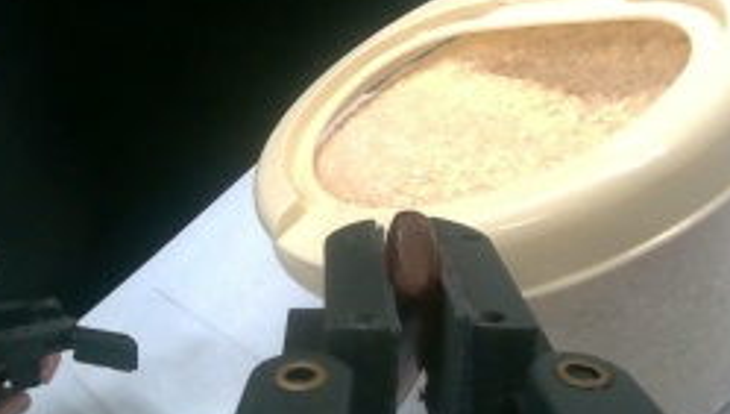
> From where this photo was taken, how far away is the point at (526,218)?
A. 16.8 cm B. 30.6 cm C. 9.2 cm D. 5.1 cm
A
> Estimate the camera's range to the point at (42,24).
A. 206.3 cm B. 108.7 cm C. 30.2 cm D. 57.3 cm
B
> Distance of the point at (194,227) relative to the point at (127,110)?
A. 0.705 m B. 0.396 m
A
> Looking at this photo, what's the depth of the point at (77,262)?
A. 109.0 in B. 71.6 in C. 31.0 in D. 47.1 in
D
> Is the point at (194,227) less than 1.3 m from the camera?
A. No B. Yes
B
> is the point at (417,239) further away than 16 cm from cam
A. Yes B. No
B
